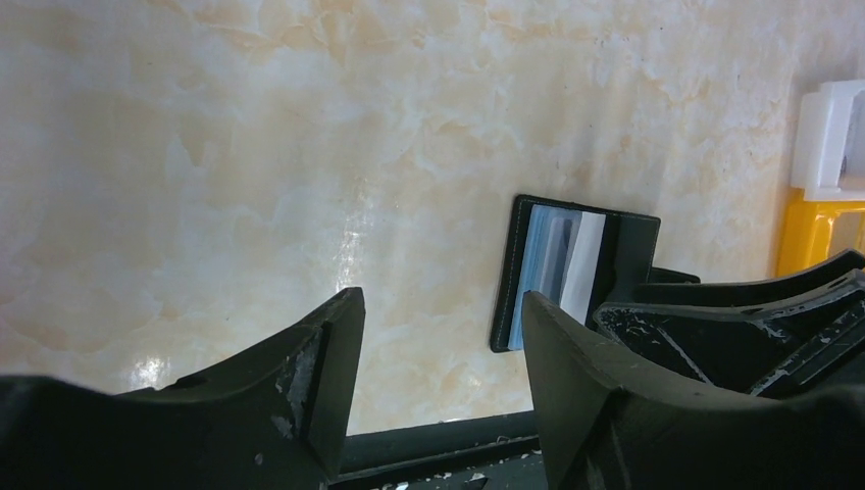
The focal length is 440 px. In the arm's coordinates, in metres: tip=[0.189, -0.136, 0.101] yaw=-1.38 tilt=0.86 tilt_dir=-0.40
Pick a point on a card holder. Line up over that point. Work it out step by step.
Card holder: at (577, 247)
Going straight down, the gripper lands at: (341, 255)
Gap right in the picture ~ 0.168 m
Gap up in the picture ~ -0.011 m
Picture right, in the arm's axes = (cos(yaw), sin(yaw)) = (cos(-1.38), sin(-1.38)) = (0.190, -0.982)
Picture up, in the arm's axes = (-sin(yaw), cos(yaw)) = (0.982, 0.190)
Move = gap right * picture right + gap up * picture up = 0.168 * (0.190, -0.982) + (-0.011) * (0.982, 0.190) = (0.021, -0.167) m
New position = tip + move = (0.189, -0.136) + (0.021, -0.167) = (0.210, -0.303) m
Distance to move = sqrt(0.021**2 + (-0.167)**2) = 0.168 m
Lined up to begin with (within 0.02 m)? 0.168 >= 0.02, so no
